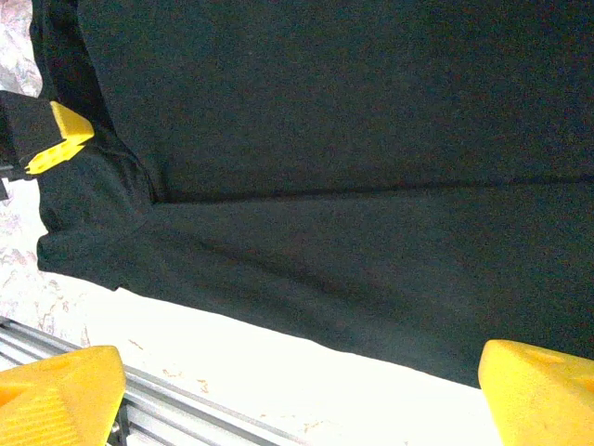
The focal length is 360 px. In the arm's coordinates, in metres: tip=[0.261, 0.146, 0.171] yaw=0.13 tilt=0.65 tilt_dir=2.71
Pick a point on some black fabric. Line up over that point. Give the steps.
Black fabric: at (357, 177)
Spot straight below the gripper: (435, 255)
Error right in the picture ~ -0.050 m
Error up in the picture ~ 0.049 m
Picture right, in the arm's axes = (cos(yaw), sin(yaw)) = (cos(0.13), sin(0.13)) = (0.992, 0.130)
Picture up, in the arm's axes = (-sin(yaw), cos(yaw)) = (-0.130, 0.992)
Move = error right * picture right + error up * picture up = -0.050 * (0.992, 0.130) + 0.049 * (-0.130, 0.992) = (-0.056, 0.042) m
Goal = tip + move = (0.261, 0.146) + (-0.056, 0.042) = (0.205, 0.188) m
Distance to move = sqrt((-0.056)**2 + 0.042**2) = 0.070 m
Lined up before moving (within 0.02 m)? 0.070 >= 0.02, so no
